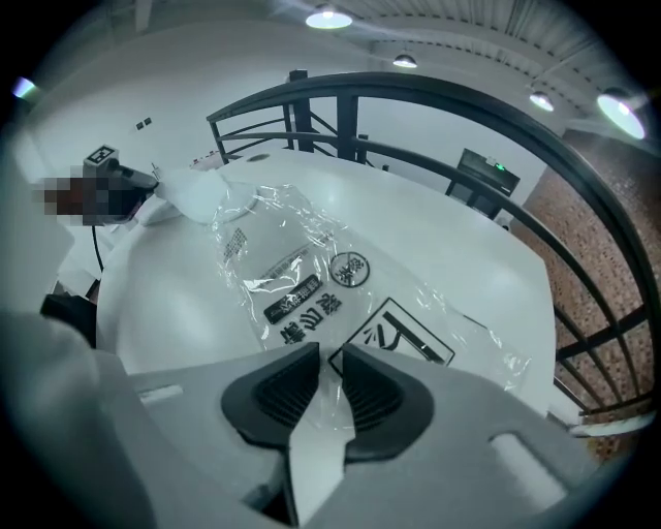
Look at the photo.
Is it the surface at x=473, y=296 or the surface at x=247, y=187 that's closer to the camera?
The surface at x=473, y=296

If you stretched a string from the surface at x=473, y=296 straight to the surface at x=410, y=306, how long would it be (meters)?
0.074 metres

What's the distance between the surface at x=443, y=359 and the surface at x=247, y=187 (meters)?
0.369 metres

